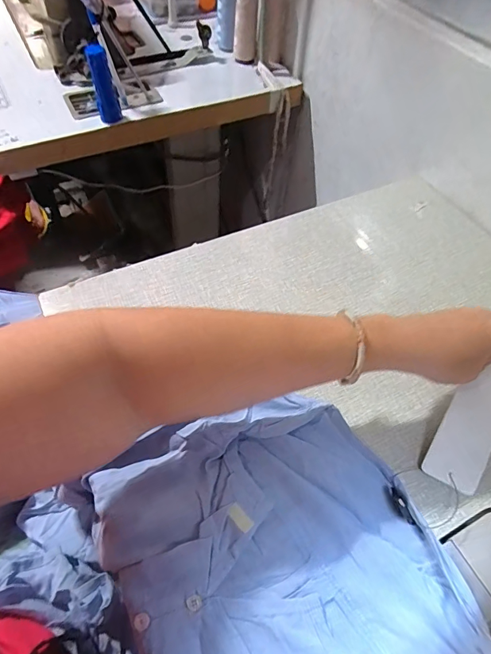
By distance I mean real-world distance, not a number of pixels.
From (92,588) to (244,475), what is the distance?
0.220 meters

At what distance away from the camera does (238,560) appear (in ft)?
0.972

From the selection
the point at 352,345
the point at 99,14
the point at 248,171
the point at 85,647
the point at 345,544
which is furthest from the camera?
the point at 248,171

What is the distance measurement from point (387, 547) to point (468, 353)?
0.160 meters

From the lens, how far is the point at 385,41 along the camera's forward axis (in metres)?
0.576

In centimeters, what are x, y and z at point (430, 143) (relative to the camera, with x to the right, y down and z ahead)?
(25.4, -25.1, 57.4)

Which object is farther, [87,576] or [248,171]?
[248,171]

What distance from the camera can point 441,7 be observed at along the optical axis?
1.806 feet

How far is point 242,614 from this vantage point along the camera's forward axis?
27.6 centimetres

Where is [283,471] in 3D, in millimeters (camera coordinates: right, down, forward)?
(32, 121, 336)

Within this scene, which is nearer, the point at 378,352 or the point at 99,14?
the point at 378,352

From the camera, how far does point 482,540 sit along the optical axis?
32.1 cm

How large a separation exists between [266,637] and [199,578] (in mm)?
58

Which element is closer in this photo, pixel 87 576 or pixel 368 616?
pixel 368 616

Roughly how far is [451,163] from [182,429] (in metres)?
0.500

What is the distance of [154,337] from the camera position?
0.243m

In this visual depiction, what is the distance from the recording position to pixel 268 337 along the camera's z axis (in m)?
0.269

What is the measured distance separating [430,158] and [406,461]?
1.424 ft

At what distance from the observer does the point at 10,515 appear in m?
0.506

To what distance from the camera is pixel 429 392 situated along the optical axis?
39.5cm

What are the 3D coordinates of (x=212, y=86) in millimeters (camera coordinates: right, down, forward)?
(-61, -447, 779)

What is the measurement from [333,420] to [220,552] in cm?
14.2

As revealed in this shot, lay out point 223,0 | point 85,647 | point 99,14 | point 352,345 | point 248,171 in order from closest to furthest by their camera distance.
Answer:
point 352,345 → point 85,647 → point 99,14 → point 223,0 → point 248,171
